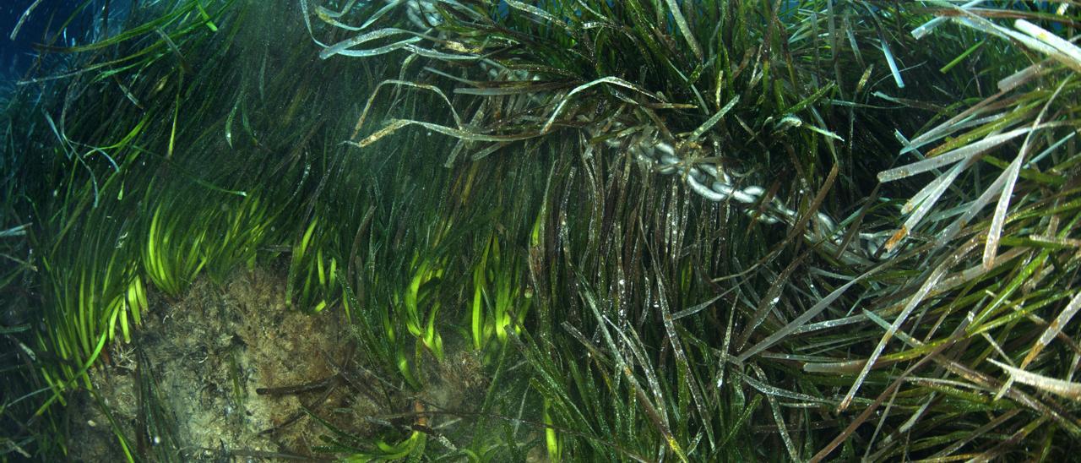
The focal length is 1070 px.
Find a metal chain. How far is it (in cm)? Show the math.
Pixel: (752, 195)
Opposite edges: (612, 141), (876, 253)
Apparent size = √((876 − 612)² + (253 − 141)²) = 287 px
True size ≈ 42.0 cm
Depth = focal length × true size / apparent size = 1070 × 42.0 / 287 = 156.6 cm
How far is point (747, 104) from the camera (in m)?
1.56
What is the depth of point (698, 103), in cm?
156.1
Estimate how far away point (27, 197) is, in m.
1.79
